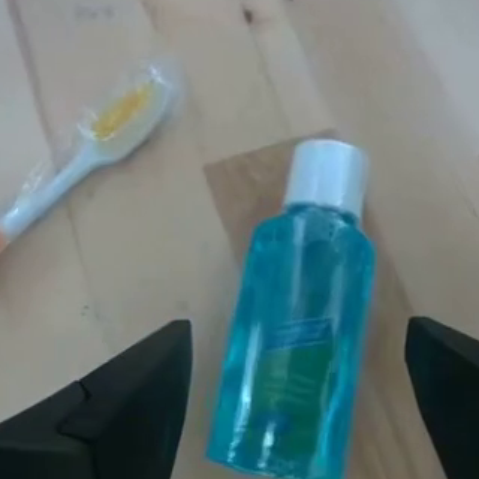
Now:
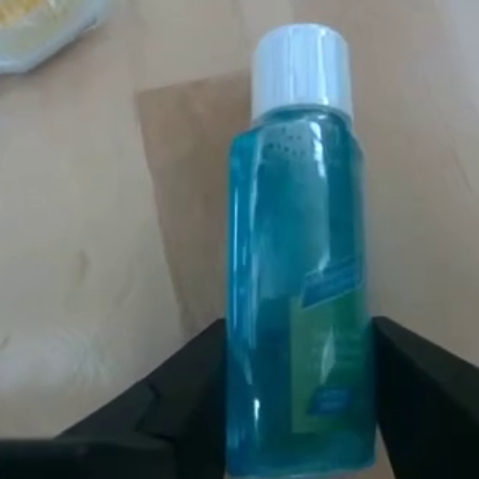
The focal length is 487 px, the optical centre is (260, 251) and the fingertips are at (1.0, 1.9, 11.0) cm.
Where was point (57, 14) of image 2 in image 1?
[141, 117]
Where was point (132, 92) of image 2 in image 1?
[201, 166]
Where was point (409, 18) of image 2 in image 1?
[407, 80]
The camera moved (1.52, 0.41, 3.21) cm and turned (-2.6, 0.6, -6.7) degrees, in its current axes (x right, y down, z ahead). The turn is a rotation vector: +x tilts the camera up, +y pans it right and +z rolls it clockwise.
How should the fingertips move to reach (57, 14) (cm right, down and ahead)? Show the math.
Match in image 1: (141, 117)
Lens distortion: small
Without the rotation = (141, 117) rotated by (2.6, -0.6, 6.7) degrees = (152, 79)
Shift in x = 152 - 57 = 95 px
Pixels from centre = 152 - 260 = -108 px
Depth = (focal length * move right - pixels from centre * move ahead) / shift = (487 * 1.52 - (-108) * 3.21) / 95 = (740.24 - (-346.68)) / 95 = 1086.92 / 95 = 11.4 cm
Right of the camera = (x - centre x) * depth / focal length = (57 - 260) * 11.4 / 487 = -4.8 cm
Down from the camera = (y - centre y) * depth / focal length = (14 - 251) * 11.4 / 487 = -5.5 cm
Offset = (right, down, depth) - fingertips = (-4.8, -5.5, 11.4) - (1.0, 1.9, 11.0) = (-5.8, -7.4, 0.4) cm
Between the fingers? no
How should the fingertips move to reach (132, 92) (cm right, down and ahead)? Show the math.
Match in image 1: (201, 166)
Lens distortion: small
Without the rotation = (201, 166) rotated by (2.6, -0.6, 6.7) degrees = (207, 136)
Shift in x = 207 - 132 = 75 px
Pixels from centre = 207 - 260 = -53 px
Depth = (focal length * move right - pixels from centre * move ahead) / shift = (487 * 1.52 - (-53) * 3.21) / 75 = (740.24 - (-170.13)) / 75 = 910.37 / 75 = 12.1 cm
Right of the camera = (x - centre x) * depth / focal length = (132 - 260) * 12.1 / 487 = -3.2 cm
Down from the camera = (y - centre y) * depth / focal length = (92 - 251) * 12.1 / 487 = -4.0 cm
Offset = (right, down, depth) - fingertips = (-3.2, -4.0, 12.1) - (1.0, 1.9, 11.0) = (-4.2, -5.9, 1.1) cm
Between the fingers? no
